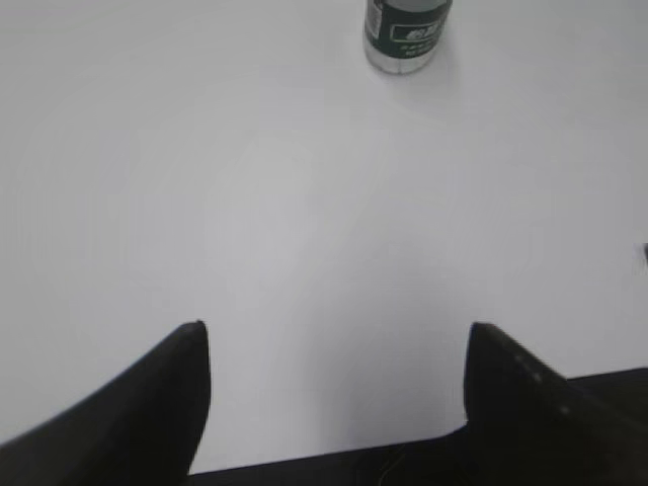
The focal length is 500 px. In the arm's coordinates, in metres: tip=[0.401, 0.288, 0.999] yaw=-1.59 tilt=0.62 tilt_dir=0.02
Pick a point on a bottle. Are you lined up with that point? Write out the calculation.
Bottle: at (403, 29)
Going straight down, the gripper lands at: (337, 362)
Gap right in the picture ≈ 0.044 m
Gap up in the picture ≈ 0.216 m
Picture right, in the arm's axes = (cos(yaw), sin(yaw)) = (cos(-1.59), sin(-1.59)) = (-0.019, -1.000)
Picture up, in the arm's axes = (-sin(yaw), cos(yaw)) = (1.000, -0.019)
Move = gap right × picture right + gap up × picture up = 0.044 × (-0.019, -1.000) + 0.216 × (1.000, -0.019) = (0.215, -0.048) m
Target = tip + move = (0.401, 0.288) + (0.215, -0.048) = (0.616, 0.240) m
Length of the move = √(0.215² + (-0.048)²) = 0.220 m
Lined up (within 0.02 m)? 0.220 ≥ 0.02, so no
